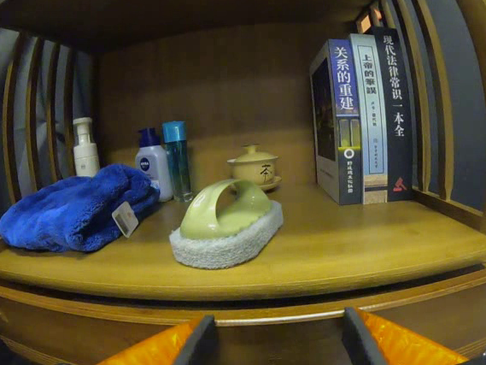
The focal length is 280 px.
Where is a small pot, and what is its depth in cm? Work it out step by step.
Position in the image: (254, 164)
Edge pixels: (234, 158), (275, 169)
Apparent size = √((275 − 234)² + (169 − 158)²) = 42 px
Actual size ≈ 6.8 cm
Depth = focal length × actual size / apparent size = 280 × 6.8 / 42 = 45.3 cm
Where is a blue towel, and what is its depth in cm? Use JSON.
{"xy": [57, 220], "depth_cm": 21.3}
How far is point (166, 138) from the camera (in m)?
0.418
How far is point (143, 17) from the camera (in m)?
0.334
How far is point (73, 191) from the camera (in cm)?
28.7
